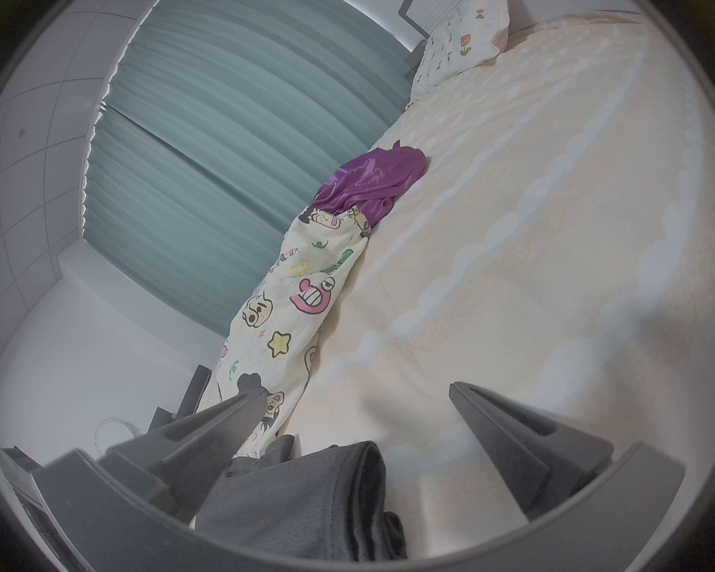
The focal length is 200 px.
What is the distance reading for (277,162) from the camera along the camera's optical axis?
1242mm

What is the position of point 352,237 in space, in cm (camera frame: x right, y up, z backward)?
(-0.5, 5.6, -23.4)

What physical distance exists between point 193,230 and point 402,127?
5.925 ft

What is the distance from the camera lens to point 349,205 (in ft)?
0.869

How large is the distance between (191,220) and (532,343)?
208.4cm

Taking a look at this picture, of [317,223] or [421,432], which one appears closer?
[421,432]

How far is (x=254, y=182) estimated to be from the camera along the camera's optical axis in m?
1.304

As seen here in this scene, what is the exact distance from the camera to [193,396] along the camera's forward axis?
1559 millimetres

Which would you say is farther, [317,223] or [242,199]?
[242,199]

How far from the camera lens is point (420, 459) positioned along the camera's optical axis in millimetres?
68

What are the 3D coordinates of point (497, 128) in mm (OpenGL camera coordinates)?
(144, 162, -150)

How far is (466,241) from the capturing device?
0.118m

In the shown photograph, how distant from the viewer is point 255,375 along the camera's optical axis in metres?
0.160

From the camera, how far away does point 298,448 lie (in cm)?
12.5

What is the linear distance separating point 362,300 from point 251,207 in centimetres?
160.7

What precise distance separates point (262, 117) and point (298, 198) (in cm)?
64.4

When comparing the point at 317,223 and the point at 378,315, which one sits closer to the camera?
the point at 378,315

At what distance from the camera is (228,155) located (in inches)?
45.59

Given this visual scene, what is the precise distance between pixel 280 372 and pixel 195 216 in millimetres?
1902

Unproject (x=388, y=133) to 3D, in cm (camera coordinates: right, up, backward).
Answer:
(14.0, 68.5, -78.2)

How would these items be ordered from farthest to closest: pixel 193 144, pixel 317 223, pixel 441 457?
pixel 193 144 > pixel 317 223 > pixel 441 457

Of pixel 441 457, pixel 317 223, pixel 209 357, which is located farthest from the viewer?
pixel 209 357

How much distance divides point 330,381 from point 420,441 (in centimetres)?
8.6
